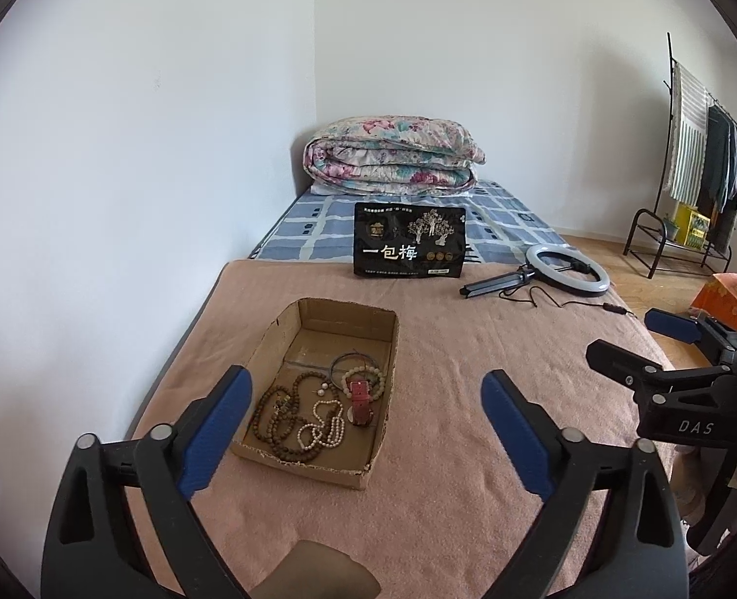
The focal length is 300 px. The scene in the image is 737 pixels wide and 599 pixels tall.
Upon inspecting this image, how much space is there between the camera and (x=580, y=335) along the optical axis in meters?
0.48

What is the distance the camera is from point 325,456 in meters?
0.31

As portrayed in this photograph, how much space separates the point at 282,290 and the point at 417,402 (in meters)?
0.35

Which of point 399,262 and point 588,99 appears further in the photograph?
point 588,99

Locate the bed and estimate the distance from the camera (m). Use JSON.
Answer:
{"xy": [450, 419], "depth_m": 0.360}

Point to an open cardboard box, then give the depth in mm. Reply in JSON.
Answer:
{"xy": [285, 336], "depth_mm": 445}

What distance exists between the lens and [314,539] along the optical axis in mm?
234

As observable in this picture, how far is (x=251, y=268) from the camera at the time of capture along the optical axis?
64.0 cm

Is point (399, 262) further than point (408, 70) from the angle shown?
No

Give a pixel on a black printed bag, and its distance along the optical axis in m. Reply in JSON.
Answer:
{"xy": [409, 247], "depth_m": 0.610}

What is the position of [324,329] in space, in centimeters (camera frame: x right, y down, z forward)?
(-7.3, 5.0, 48.9)

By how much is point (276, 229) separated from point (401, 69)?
1.15 meters

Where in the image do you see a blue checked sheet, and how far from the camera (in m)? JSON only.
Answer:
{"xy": [314, 224], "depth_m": 0.942}

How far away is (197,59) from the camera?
1.224 feet

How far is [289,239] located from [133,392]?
610 millimetres

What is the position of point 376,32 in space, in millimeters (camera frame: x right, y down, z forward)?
(51, -1402, 1117)

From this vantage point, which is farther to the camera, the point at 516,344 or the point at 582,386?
the point at 516,344

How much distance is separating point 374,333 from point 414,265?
0.688 ft

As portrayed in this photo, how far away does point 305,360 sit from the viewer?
434 mm

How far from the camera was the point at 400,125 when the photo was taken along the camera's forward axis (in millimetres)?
1036

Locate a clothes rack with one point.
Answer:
(662, 232)

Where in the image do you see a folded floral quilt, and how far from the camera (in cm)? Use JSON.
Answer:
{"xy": [392, 155], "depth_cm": 110.6}

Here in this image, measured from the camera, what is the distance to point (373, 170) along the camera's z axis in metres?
1.13
